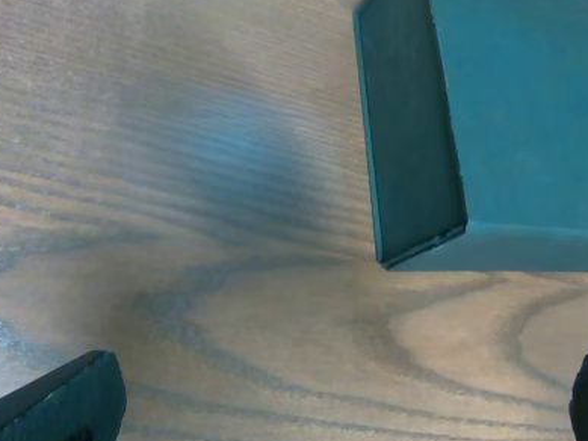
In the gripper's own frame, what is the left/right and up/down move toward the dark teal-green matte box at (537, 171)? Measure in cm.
right: 9.8 / down: 2.2
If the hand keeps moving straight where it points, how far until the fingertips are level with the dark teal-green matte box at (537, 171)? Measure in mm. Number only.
159
